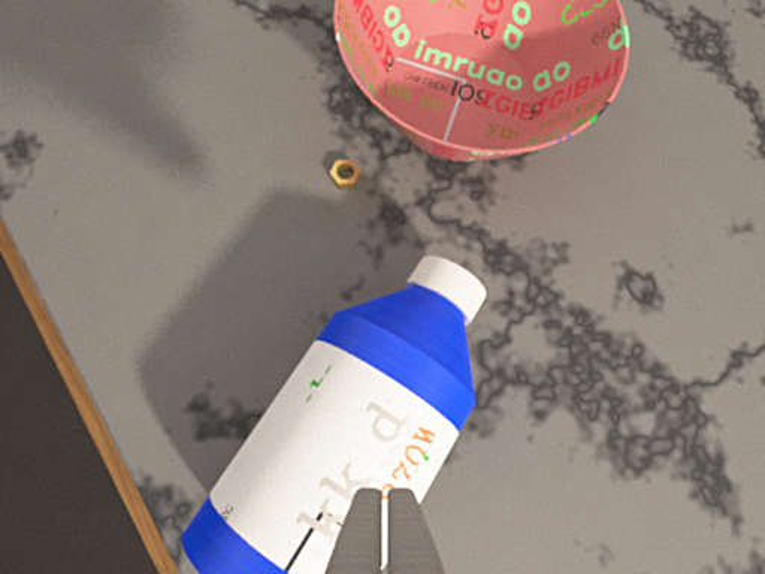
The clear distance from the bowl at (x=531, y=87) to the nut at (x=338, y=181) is 2.6 cm.
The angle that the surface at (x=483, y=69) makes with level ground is 0 deg.
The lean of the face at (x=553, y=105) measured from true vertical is 28 deg.
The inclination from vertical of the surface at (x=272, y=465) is 58 deg.
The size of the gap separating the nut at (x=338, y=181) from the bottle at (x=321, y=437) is 6.0 cm.
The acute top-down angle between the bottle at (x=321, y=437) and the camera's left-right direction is 58 deg.
